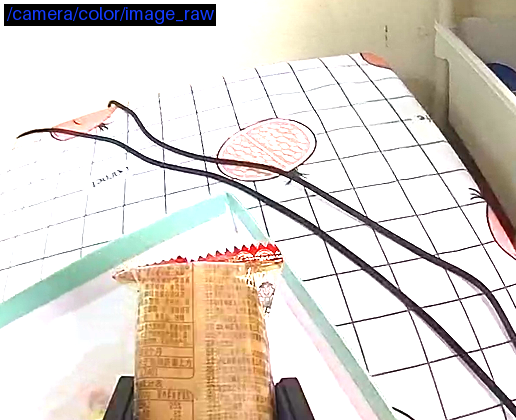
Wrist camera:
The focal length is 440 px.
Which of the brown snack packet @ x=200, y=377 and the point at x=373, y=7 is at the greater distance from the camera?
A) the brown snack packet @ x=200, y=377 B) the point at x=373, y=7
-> B
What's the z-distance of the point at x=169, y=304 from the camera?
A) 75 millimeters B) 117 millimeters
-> B
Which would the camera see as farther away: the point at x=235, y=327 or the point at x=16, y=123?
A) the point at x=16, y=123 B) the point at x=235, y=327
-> A
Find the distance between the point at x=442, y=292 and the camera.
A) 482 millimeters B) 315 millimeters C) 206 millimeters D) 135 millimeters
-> C
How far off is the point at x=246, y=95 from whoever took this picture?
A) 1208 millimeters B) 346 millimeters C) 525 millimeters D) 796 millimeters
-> B
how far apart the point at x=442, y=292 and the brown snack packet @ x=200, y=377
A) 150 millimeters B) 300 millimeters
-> A
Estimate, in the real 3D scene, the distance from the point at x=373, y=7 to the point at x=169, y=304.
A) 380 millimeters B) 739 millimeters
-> A
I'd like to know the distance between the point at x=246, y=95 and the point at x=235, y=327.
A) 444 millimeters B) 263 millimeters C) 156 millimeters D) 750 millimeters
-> B
